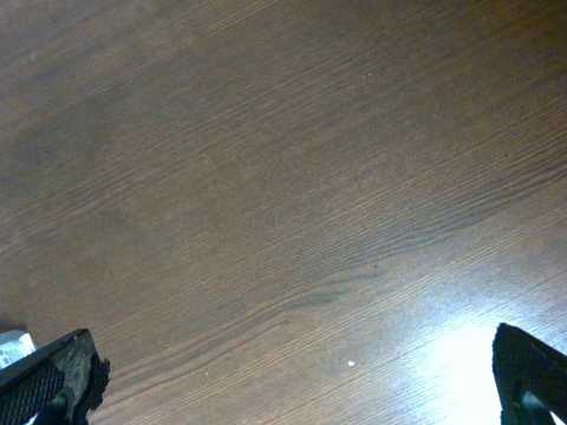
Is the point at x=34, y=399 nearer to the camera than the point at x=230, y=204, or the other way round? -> The point at x=34, y=399.
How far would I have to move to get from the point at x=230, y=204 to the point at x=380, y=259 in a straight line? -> 0.147 meters.
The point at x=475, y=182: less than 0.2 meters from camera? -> Nope.
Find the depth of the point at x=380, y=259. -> 0.355 meters.
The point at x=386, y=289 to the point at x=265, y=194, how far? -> 0.143 meters.
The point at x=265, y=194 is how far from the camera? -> 0.357 meters.
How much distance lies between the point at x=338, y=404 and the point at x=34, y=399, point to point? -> 0.327 meters.
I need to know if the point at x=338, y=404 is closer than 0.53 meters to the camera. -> Yep.
